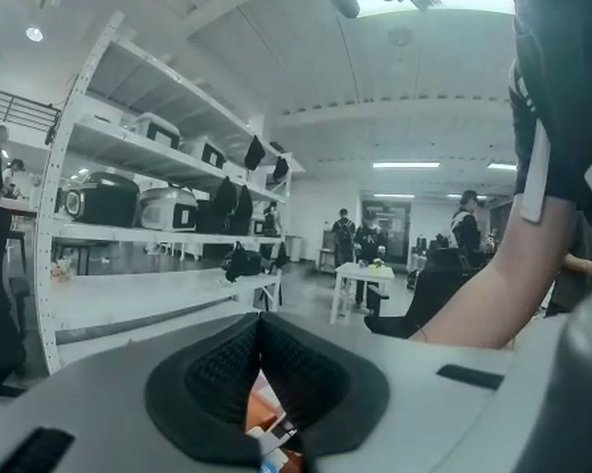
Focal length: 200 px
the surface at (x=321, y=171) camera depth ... 525.3 centimetres
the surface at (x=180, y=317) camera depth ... 145.8 centimetres
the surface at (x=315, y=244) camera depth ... 547.1 centimetres
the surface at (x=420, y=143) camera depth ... 323.6 centimetres
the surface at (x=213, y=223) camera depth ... 133.5 centimetres
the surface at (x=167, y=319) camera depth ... 137.8 centimetres
